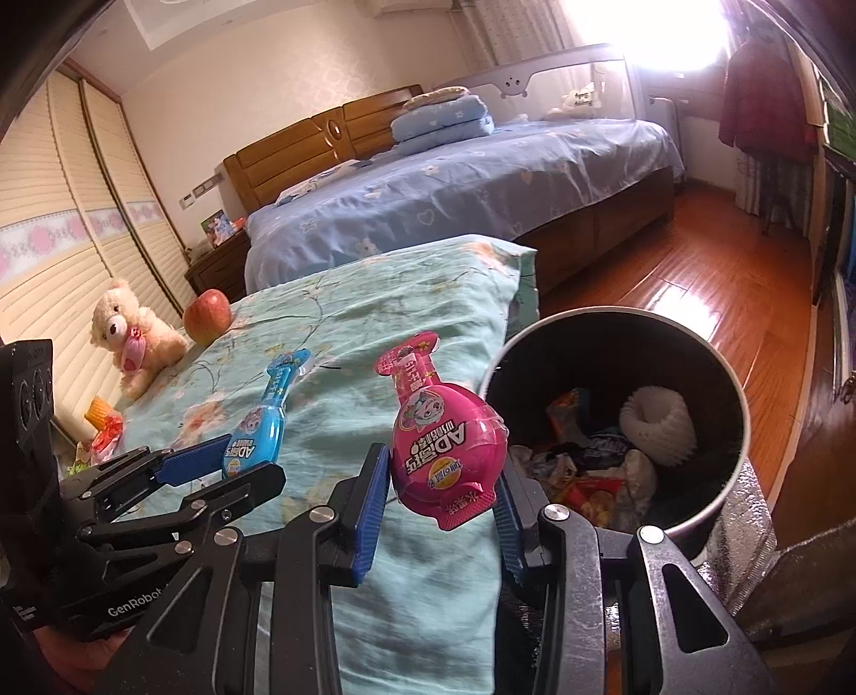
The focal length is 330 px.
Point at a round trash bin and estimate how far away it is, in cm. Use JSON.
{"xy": [610, 350], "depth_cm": 27.1}
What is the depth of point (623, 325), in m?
0.25
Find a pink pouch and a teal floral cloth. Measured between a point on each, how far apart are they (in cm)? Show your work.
Pink pouch: at (450, 440), depth ≈ 10.5 cm
Teal floral cloth: at (414, 631), depth ≈ 11.4 cm
Difference across the image ≈ 9.7 cm
Depth difference = 11.4 - 10.5 = 0.9 cm
Distance = sqrt(difference across the image^2 + depth difference^2) = sqrt(9.7^2 + 0.9^2) = 9.7 cm
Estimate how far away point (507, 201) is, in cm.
71.8
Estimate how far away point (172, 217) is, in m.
1.72
